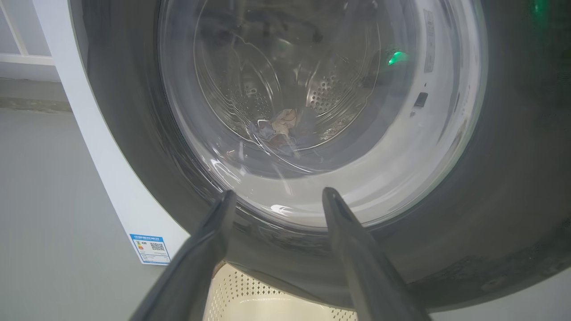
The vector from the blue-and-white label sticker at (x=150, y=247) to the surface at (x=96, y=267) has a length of 0.169m.
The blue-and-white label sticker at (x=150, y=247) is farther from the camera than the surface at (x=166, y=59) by 0.174m.
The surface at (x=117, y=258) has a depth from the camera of 0.493m.
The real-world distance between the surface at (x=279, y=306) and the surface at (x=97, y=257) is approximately 0.437m.
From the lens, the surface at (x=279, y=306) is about 0.469m away.
